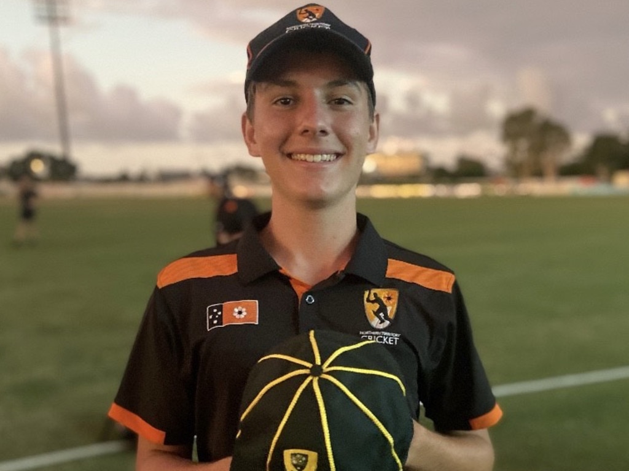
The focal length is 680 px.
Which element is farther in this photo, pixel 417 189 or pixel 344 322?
pixel 417 189

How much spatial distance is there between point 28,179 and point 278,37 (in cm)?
1978

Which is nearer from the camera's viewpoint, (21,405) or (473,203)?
(21,405)

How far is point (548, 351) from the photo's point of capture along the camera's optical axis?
6926 millimetres

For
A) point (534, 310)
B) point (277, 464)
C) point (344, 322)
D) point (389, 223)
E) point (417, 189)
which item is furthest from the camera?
point (417, 189)

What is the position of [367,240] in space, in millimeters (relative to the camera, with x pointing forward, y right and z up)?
(1901, 147, -15)

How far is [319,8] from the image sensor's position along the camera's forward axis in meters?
1.84

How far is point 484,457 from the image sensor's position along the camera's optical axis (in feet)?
6.31

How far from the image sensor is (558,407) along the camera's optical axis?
5.32 meters

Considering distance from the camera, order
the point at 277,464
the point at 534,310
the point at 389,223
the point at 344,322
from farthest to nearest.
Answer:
the point at 389,223, the point at 534,310, the point at 344,322, the point at 277,464

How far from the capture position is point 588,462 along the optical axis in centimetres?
436

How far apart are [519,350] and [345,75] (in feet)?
19.1

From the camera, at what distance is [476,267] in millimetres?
12781

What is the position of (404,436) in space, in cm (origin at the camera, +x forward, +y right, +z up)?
(137, 18, -41)

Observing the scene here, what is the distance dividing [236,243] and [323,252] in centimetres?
29

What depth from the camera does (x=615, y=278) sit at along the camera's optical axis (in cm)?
1137

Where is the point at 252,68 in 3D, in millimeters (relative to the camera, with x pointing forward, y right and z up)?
(1761, -160, 435)

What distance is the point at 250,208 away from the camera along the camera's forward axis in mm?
6566

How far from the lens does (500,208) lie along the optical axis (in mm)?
33531

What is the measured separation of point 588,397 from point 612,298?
4.59m

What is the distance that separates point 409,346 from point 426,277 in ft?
0.69

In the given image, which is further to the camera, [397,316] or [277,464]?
[397,316]

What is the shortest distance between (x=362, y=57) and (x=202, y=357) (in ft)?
2.92
